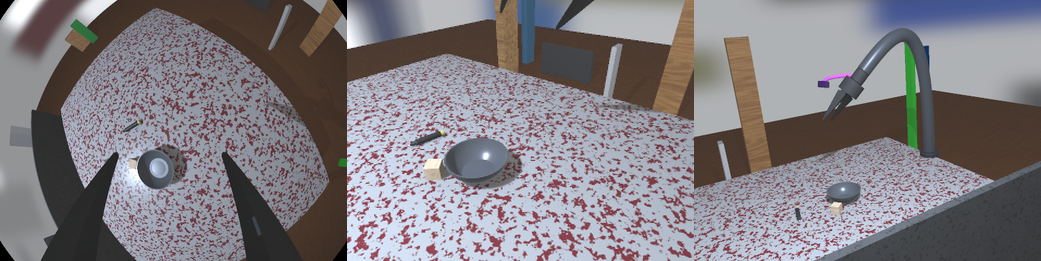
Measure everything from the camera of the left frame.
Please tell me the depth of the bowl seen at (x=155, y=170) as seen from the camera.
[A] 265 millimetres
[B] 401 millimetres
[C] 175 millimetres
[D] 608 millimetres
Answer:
B
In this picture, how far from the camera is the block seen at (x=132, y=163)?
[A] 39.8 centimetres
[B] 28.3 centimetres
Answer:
A
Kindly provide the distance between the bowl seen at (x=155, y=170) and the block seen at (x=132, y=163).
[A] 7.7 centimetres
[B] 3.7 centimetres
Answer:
A
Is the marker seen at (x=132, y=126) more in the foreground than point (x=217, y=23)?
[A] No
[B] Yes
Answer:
B
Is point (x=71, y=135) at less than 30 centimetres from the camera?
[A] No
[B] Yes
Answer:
A
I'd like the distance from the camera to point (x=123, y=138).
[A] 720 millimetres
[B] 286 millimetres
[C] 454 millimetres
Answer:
C
